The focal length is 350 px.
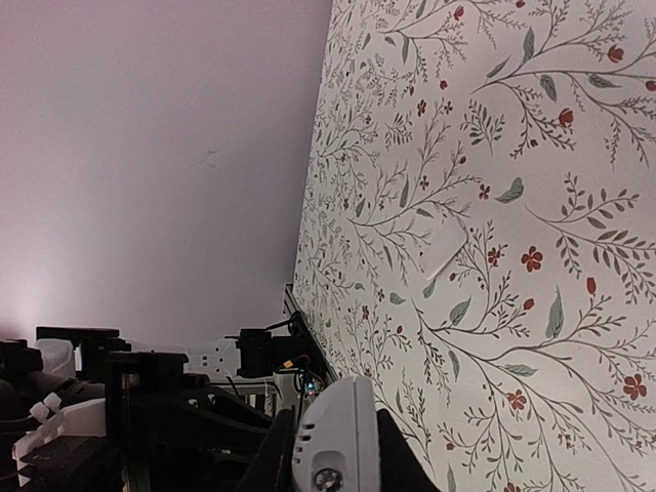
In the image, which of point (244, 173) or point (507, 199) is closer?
point (507, 199)

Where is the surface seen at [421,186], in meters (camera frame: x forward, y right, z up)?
(0.328, 0.089, 0.057)

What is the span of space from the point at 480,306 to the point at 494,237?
0.176 feet

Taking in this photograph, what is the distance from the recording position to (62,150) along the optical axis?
0.574 metres

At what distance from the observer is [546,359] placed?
182 mm

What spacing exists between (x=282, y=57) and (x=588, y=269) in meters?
0.704

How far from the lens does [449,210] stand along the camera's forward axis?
0.287 m

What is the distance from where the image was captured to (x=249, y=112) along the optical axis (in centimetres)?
68.8

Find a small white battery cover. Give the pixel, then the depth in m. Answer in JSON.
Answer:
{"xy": [443, 248], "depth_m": 0.293}

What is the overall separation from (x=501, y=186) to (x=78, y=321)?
89.3 centimetres

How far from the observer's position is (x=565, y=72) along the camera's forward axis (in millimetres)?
168

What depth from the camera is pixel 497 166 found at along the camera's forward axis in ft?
0.762

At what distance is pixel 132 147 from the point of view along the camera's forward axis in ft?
2.067

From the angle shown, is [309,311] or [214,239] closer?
[309,311]

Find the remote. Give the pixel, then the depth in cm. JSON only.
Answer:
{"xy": [329, 436], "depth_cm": 6.5}

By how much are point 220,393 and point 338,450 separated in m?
0.136

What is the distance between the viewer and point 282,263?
81.2 cm

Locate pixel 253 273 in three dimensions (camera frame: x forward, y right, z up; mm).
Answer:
(797, -176, -66)

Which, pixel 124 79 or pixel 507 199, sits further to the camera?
pixel 124 79
